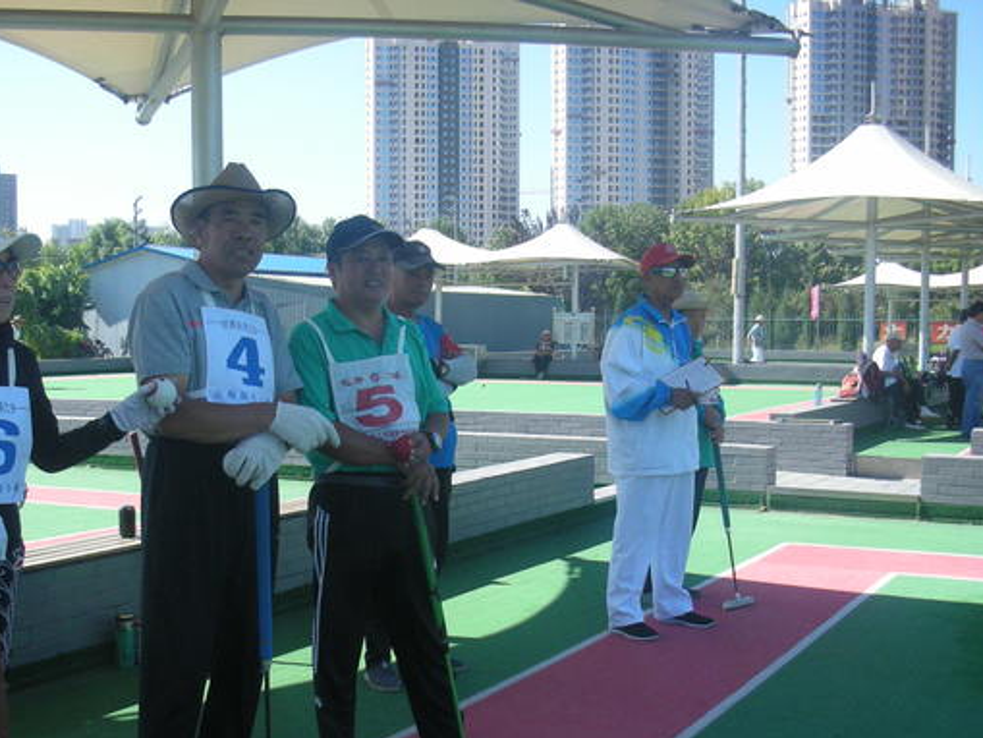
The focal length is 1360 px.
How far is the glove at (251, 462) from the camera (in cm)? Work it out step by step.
Opposite edges: (276, 437), (235, 483)
True span ≈ 14.6 cm
Span in pixels = sqrt((276 - 235)^2 + (483 - 437)^2) = 62 px
Depth = focal length * true span / span in pixels = 1360 * 14.6 / 62 = 320.3 cm
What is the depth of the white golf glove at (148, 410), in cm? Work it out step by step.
Opposite edges: (119, 429), (175, 384)
True span ≈ 17.0 cm
Span in pixels = sqrt((175 - 119)^2 + (429 - 384)^2) = 72 px
Depth = focal length * true span / span in pixels = 1360 * 17.0 / 72 = 321.1 cm
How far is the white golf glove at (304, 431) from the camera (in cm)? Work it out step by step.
Opposite edges: (271, 421), (340, 442)
True span ≈ 17.5 cm
Span in pixels = sqrt((340 - 271)^2 + (442 - 421)^2) = 72 px
Depth = focal length * true span / span in pixels = 1360 * 17.5 / 72 = 330.6 cm
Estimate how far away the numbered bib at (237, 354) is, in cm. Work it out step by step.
Opposite edges: (236, 309), (236, 404)
True span ≈ 23.4 cm
Span in pixels = 404 - 309 = 95 px
Depth = focal length * true span / span in pixels = 1360 * 23.4 / 95 = 335.0 cm
